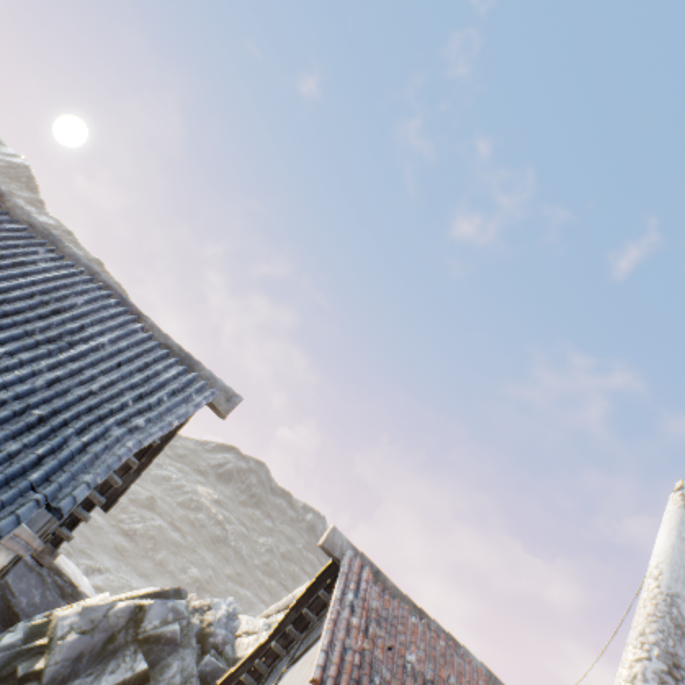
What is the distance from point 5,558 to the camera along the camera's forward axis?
7.17 metres

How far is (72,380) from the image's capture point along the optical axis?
21.8 feet

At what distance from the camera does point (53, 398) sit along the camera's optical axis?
20.4 ft

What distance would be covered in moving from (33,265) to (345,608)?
6.67 m

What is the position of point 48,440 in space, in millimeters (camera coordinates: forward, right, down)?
(5786, -3075, 979)

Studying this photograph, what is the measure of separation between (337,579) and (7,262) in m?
6.61

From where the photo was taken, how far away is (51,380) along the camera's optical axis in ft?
20.9

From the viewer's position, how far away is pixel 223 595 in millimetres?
71011

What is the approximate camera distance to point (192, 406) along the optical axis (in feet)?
25.2

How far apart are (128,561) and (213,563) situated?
72.0 ft

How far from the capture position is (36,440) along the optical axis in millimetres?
5655

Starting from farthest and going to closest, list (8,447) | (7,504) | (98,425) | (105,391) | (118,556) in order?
(118,556), (105,391), (98,425), (8,447), (7,504)

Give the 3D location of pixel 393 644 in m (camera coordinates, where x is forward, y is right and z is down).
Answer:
(8.10, 0.76, 4.29)

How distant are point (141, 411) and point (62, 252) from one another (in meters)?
3.24

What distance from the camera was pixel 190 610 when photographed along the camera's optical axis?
623 inches

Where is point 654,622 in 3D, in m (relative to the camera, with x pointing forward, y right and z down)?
(10.59, 6.08, 5.32)

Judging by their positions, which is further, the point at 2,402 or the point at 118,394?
the point at 118,394

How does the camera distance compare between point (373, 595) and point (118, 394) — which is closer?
point (118, 394)

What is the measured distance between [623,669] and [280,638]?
6.48 metres

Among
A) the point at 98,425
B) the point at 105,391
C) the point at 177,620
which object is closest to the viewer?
the point at 98,425

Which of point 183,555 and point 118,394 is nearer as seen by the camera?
point 118,394

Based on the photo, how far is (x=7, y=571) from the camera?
308 inches

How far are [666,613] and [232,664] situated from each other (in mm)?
10355
